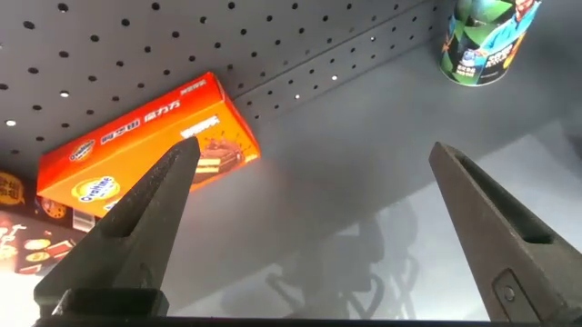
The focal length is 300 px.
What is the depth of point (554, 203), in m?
0.246
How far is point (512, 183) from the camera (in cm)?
26.1
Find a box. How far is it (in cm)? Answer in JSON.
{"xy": [155, 136], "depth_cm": 24.4}
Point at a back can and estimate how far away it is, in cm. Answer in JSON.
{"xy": [482, 41], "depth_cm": 25.6}
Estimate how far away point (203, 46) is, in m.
0.248
